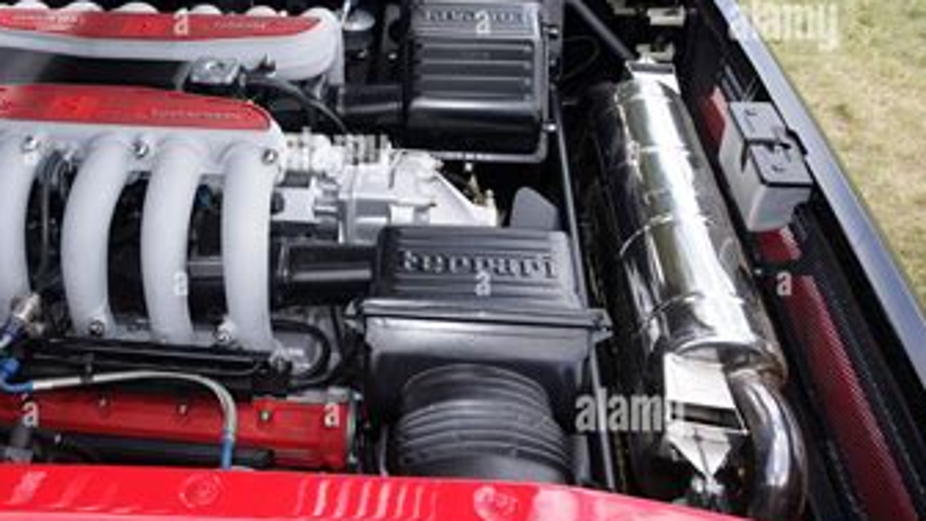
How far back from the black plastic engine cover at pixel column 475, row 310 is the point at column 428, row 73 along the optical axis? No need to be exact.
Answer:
0.5 m
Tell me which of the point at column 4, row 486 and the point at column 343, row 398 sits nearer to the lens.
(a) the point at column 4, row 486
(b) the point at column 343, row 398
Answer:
(a)
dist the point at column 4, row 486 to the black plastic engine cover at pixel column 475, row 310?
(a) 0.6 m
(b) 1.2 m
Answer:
(a)
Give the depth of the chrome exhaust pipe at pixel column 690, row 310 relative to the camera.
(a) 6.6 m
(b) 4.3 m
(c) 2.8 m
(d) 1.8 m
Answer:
(d)
